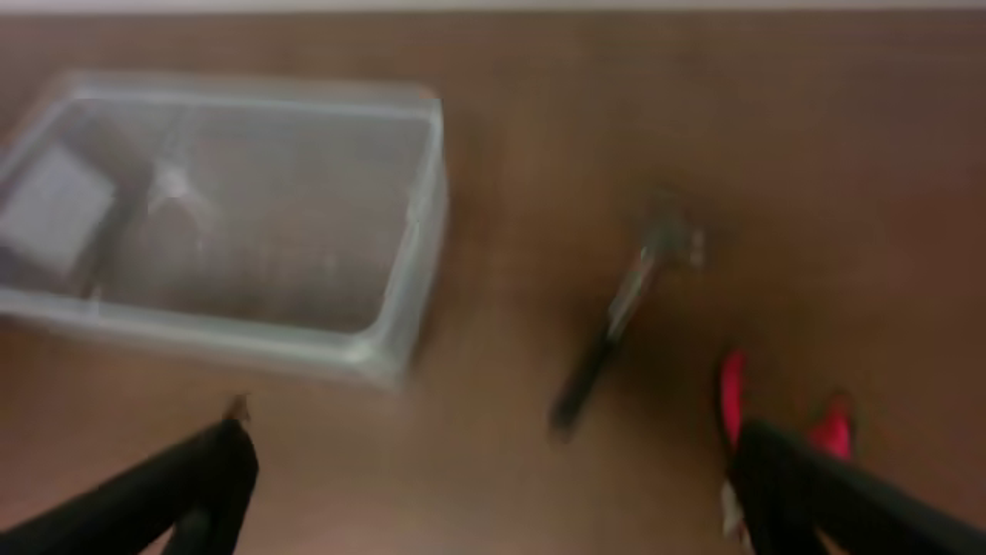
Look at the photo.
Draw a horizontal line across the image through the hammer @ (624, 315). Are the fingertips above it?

No.

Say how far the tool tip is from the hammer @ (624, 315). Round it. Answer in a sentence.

The distance separating the hammer @ (624, 315) from the fingertips is 28 centimeters.

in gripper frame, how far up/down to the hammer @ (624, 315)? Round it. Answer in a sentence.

The up/down move of the end effector in its own frame that lines it up with the hammer @ (624, 315) is 10 centimeters down.

